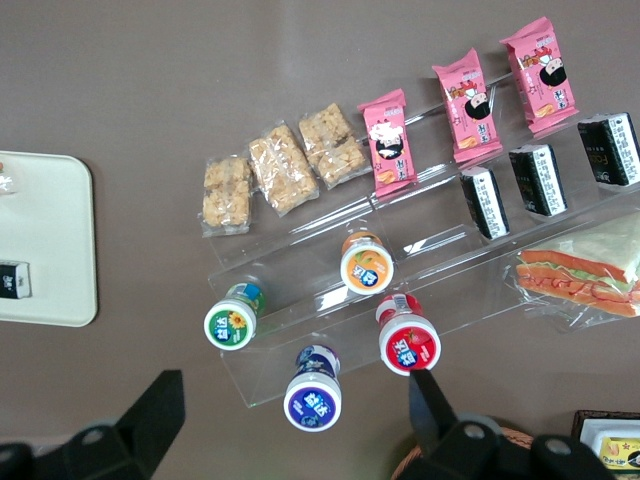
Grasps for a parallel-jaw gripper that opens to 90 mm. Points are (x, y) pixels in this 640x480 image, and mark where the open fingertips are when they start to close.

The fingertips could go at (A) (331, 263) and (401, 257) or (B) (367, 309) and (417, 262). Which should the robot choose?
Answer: A

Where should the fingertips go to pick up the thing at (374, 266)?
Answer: [[333, 270], [399, 255]]

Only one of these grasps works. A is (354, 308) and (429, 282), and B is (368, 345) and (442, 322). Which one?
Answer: B

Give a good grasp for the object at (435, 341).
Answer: [[367, 344], [441, 319]]

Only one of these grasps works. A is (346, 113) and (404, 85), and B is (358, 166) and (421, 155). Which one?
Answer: B

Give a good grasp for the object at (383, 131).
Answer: [[361, 156], [413, 143]]

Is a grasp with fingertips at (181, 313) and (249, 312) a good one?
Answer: No

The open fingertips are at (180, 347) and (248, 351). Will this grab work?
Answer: No

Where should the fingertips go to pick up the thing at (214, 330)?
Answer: [[209, 297], [264, 335]]

